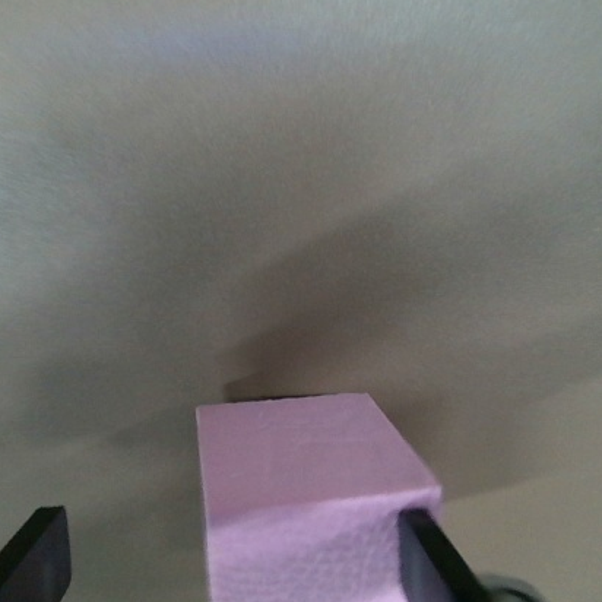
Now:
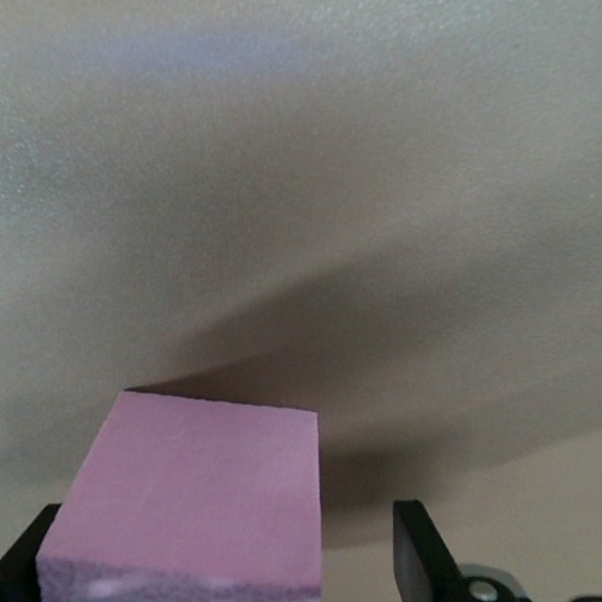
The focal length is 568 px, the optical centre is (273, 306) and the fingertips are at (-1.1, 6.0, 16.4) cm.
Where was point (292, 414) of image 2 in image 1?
[349, 396]
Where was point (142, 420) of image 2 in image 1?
[229, 421]
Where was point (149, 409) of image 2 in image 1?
[230, 414]
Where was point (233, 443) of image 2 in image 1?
[313, 421]
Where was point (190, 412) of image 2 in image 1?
[265, 409]
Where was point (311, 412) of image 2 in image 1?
[363, 393]
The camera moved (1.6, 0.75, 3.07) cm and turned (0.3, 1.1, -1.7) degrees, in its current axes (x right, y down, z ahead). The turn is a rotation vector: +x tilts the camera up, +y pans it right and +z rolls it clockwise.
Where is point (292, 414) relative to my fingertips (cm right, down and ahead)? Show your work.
Same point in image 1: (349, 396)
Lens distortion: small
Without the rotation = (349, 396) rotated by (-0.3, -1.1, 1.7) degrees = (335, 401)
Shift in x = 335 - 292 = 43 px
Pixels from centre = 335 - 273 = 62 px
Depth = (focal length * move right - pixels from centre * move ahead) / shift = (568 * 1.6 - 62 * 3.07) / 43 = (908.8 - 190.34) / 43 = 718.46 / 43 = 16.7 cm
Right of the camera = (x - centre x) * depth / focal length = (292 - 273) * 16.7 / 568 = 0.6 cm
Down from the camera = (y - centre y) * depth / focal length = (414 - 306) * 16.7 / 568 = 3.2 cm
Offset = (right, down, depth) - fingertips = (0.6, 3.2, 16.7) - (-1.1, 6.0, 16.4) = (1.7, -2.8, 0.3) cm
Is that point where the fingertips would close? no
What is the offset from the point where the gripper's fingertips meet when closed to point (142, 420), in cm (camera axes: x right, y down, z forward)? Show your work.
Same point in image 1: (229, 421)
Lens distortion: small
Without the rotation = (229, 421) rotated by (-0.3, -1.1, 1.7) degrees = (215, 423)
Shift in x = 215 - 142 = 73 px
Pixels from centre = 215 - 273 = -58 px
Depth = (focal length * move right - pixels from centre * move ahead) / shift = (568 * 1.6 - (-58) * 3.07) / 73 = (908.8 - (-178.06)) / 73 = 1086.86 / 73 = 14.9 cm
Right of the camera = (x - centre x) * depth / focal length = (142 - 273) * 14.9 / 568 = -3.4 cm
Down from the camera = (y - centre y) * depth / focal length = (420 - 306) * 14.9 / 568 = 3.0 cm
Offset = (right, down, depth) - fingertips = (-3.4, 3.0, 14.9) - (-1.1, 6.0, 16.4) = (-2.3, -3.0, -1.5) cm
Is that point where the fingertips would close? no
